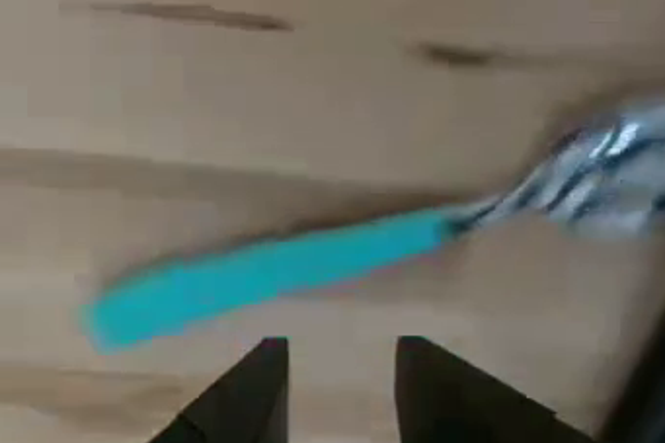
The axial distance from the jaws to the teal-handled spoon near x=433, y=233 is 8.1 cm.
The lateral shift required before the jaws line up with the teal-handled spoon near x=433, y=233 is 3.5 cm right.
